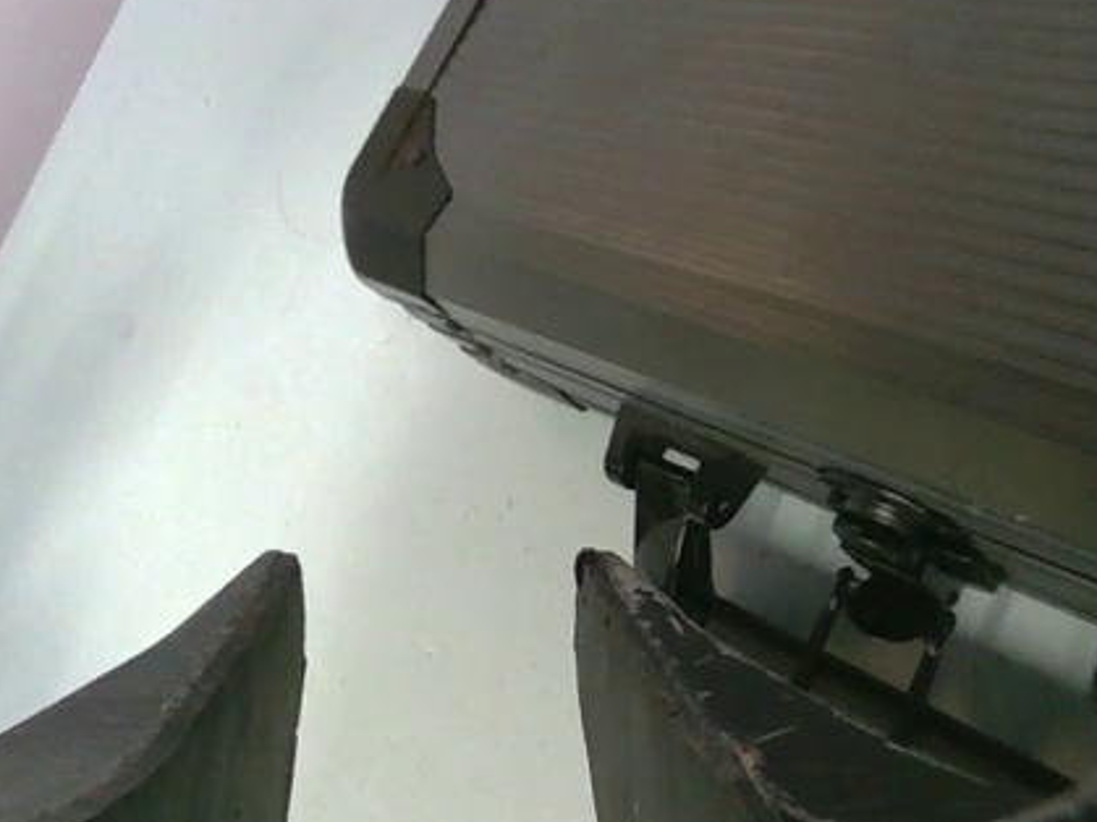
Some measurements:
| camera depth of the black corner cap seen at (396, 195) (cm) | 28.7 |
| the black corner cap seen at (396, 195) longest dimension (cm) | 5.2 |
